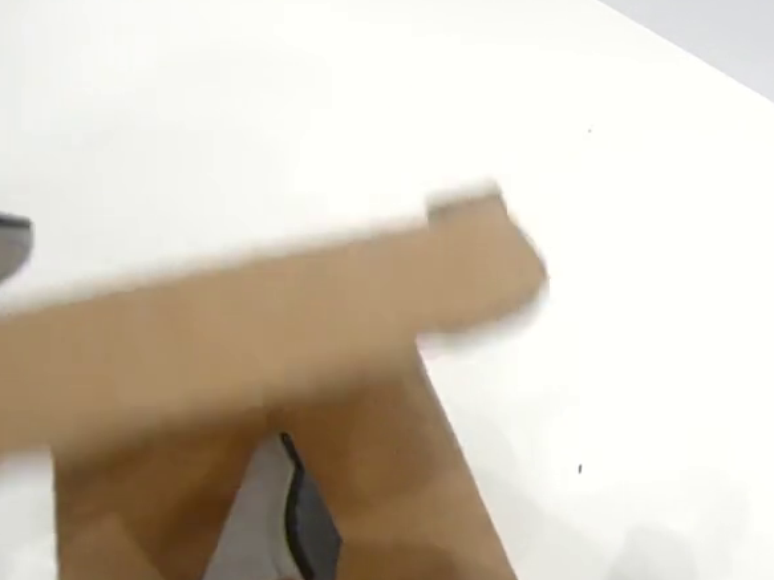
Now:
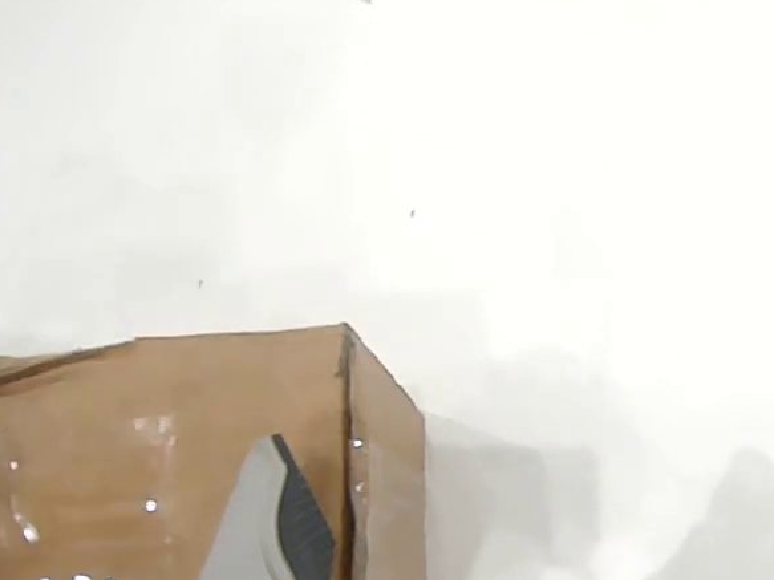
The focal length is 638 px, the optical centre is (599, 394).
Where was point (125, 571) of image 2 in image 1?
out of view
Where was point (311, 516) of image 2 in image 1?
on the gripper
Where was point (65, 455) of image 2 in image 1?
out of view
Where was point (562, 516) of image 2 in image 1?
out of view
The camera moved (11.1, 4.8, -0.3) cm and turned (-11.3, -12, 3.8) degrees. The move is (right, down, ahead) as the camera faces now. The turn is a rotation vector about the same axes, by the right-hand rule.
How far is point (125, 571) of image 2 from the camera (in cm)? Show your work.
In image 1: out of view, so can't triangulate
Estimated depth ≈ 10.9 cm
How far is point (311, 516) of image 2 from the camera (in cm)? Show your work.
In image 1: it moves with the camera, so can't triangulate
Estimated depth ≈ 10.2 cm
